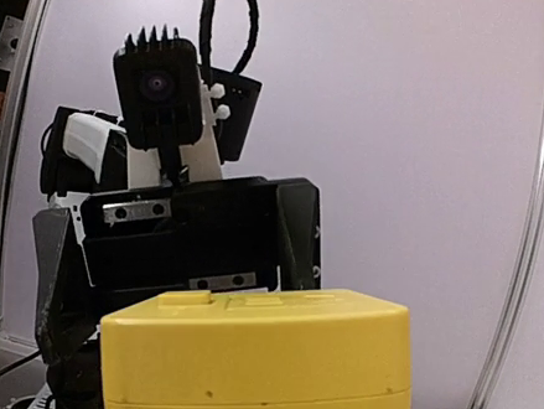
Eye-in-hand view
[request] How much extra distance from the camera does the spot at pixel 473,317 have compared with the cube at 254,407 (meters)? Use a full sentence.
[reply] Compared with the cube at 254,407, the spot at pixel 473,317 is farther from the lens by 0.714 meters.
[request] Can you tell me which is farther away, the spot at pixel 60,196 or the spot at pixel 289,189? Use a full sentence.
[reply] When the spot at pixel 60,196 and the spot at pixel 289,189 are compared by camera distance, the farther is the spot at pixel 60,196.
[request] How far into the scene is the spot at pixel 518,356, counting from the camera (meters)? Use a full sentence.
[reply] In camera coordinates, the spot at pixel 518,356 has a depth of 0.730 meters.
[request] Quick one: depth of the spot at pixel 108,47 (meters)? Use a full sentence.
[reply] Looking through the camera, the spot at pixel 108,47 is about 0.657 meters away.
